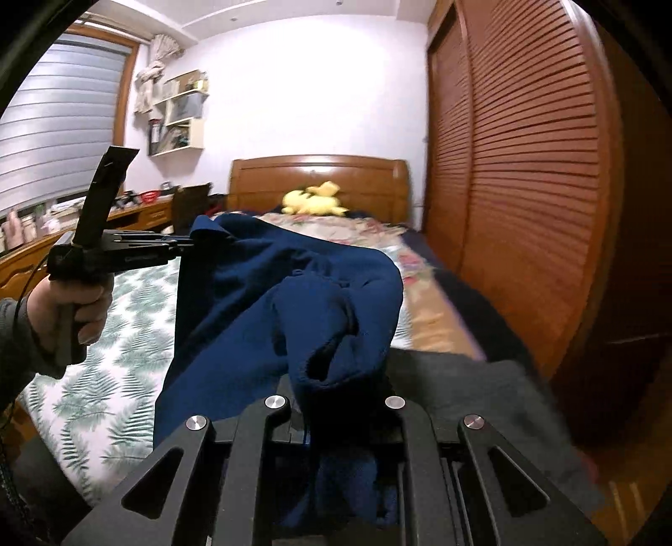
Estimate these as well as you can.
Relative to the camera, the point at (332,192) sits at a depth of 1.8 meters.
Looking through the camera, the point at (338,228) is about 1.6 meters away.
Relative to the camera, the point at (397,226) sits at a depth of 1.7 meters.
A string stretched from the point at (366,136) to the point at (499,261) would measure 1.6 meters.
The point at (366,136) lies at roughly 1.8 meters from the camera.
Of the point at (499,261) and the point at (343,74), the more distant from the viewpoint is the point at (343,74).
The range from the camera to the point at (194,196) is 1.5 meters.
